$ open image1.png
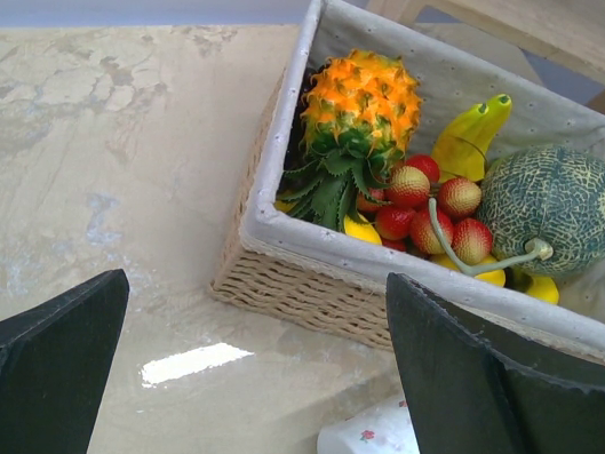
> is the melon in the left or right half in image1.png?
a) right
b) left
a
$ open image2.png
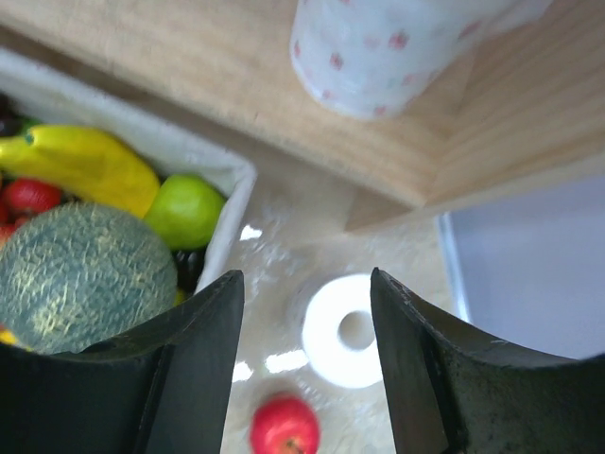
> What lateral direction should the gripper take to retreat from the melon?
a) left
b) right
b
